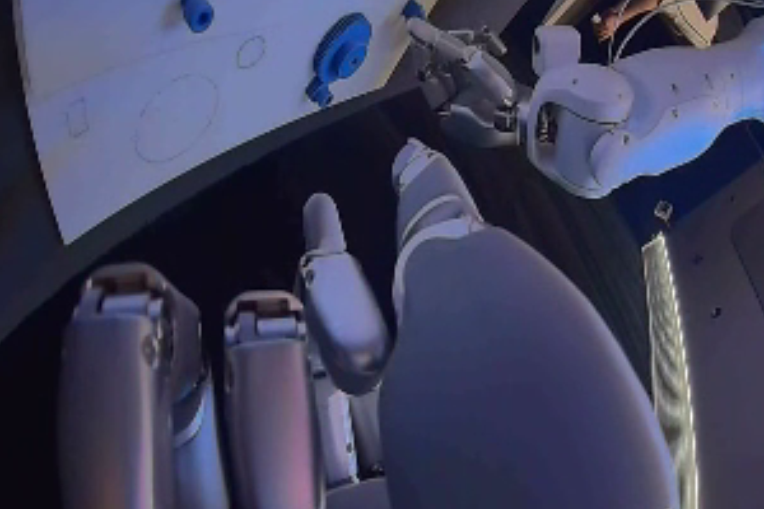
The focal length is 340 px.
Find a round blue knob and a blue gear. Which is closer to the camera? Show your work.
Round blue knob: at (197, 13), depth: about 11.5 cm
Blue gear: at (347, 44), depth: about 26.4 cm
Comparison: 11.5 < 26.4
Closer to the camera: round blue knob
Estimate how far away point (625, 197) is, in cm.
226.8
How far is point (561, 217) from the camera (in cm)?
151.4
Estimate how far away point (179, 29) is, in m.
0.125
